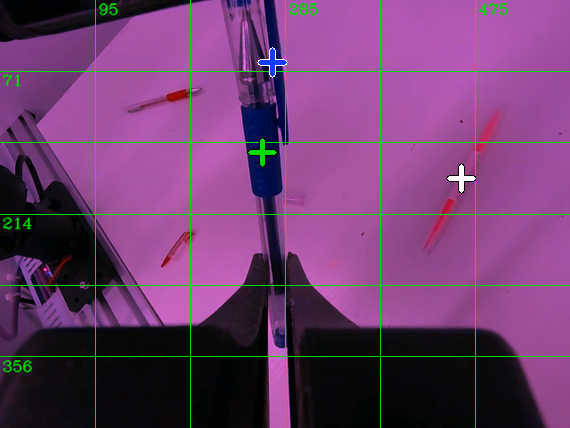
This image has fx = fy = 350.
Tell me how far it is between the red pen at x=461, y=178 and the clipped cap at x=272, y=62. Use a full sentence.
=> Measured point to point, the red pen at x=461, y=178 and the clipped cap at x=272, y=62 are 25.8 centimeters apart.
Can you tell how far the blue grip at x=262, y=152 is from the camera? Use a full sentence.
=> The camera is separated from the blue grip at x=262, y=152 by 9.9 centimeters.
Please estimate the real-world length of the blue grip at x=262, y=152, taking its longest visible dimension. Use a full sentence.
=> Measured along its longest side, the blue grip at x=262, y=152 is about 2.7 centimeters.
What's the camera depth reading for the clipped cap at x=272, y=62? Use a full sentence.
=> By my estimate, the clipped cap at x=272, y=62 is 9.0 centimeters from the camera.
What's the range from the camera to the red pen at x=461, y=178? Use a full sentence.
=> In camera coordinates, the red pen at x=461, y=178 has a depth of 29.6 centimeters.
